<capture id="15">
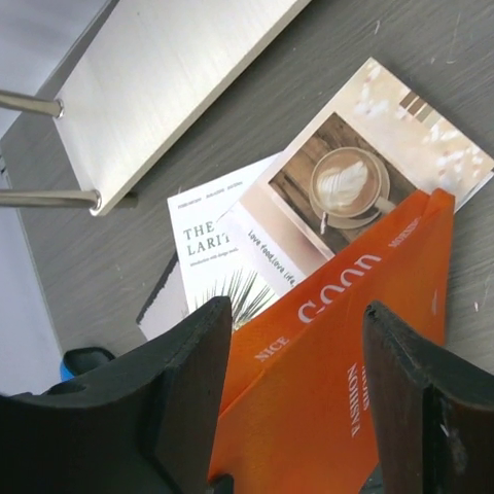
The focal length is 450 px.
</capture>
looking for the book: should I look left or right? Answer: right
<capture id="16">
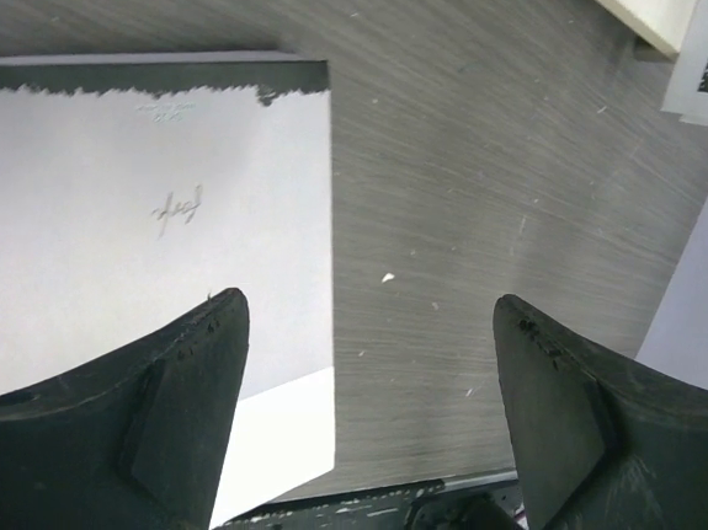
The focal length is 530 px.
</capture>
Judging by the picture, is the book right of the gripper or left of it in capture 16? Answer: left
